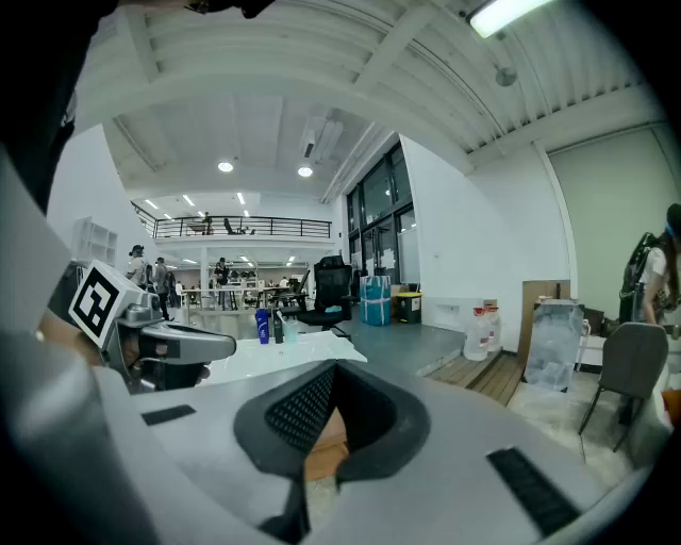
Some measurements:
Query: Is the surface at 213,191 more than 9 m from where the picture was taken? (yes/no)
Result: no
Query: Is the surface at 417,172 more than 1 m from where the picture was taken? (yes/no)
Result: yes
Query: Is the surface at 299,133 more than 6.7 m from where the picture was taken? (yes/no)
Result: no
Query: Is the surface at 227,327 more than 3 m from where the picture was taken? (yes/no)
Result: no
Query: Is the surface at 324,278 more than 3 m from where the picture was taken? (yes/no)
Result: no
